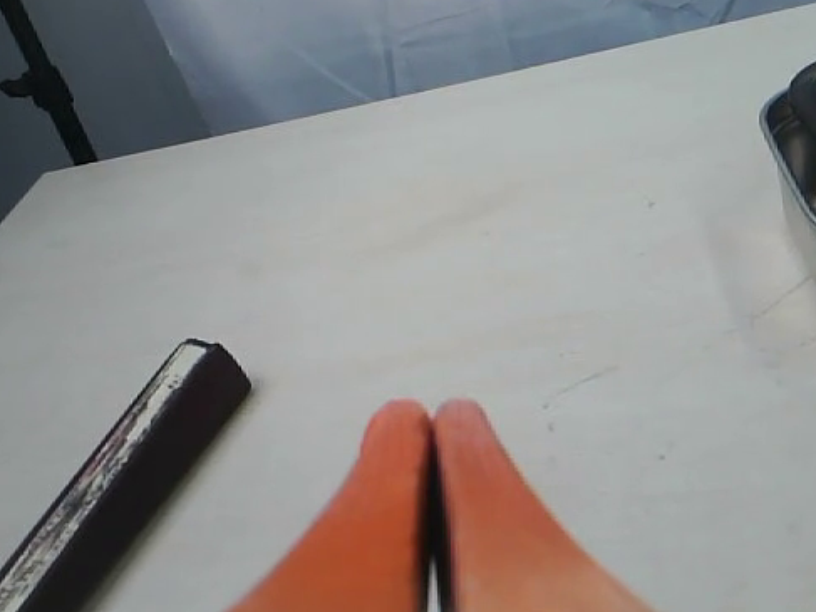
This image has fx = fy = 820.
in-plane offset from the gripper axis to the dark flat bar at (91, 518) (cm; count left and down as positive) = (13.9, 15.6)
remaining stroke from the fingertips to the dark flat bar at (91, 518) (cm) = 18.4
